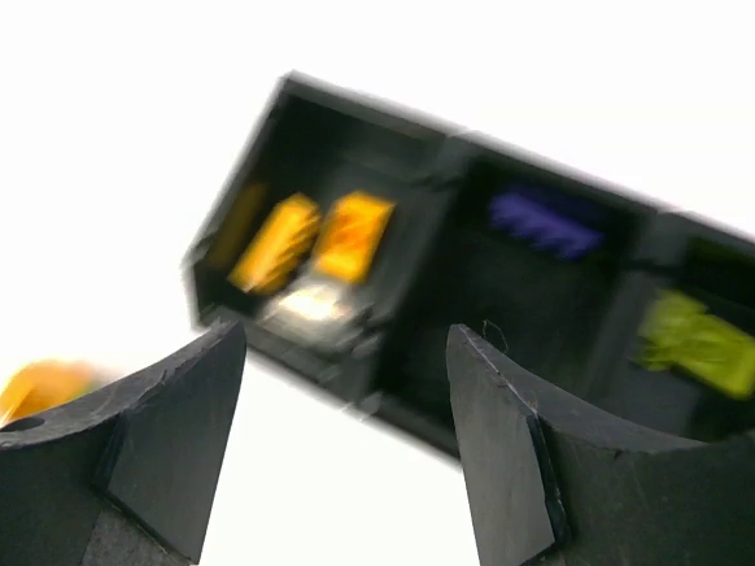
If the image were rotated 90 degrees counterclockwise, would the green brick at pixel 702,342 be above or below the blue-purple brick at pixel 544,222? above
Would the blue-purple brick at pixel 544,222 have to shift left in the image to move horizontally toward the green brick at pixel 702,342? no
